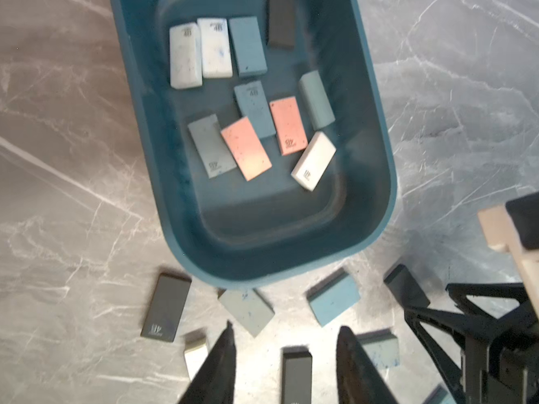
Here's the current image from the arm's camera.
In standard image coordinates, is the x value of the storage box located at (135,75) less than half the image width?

Yes.

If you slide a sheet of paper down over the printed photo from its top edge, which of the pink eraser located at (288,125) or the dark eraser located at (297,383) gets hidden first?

The pink eraser.

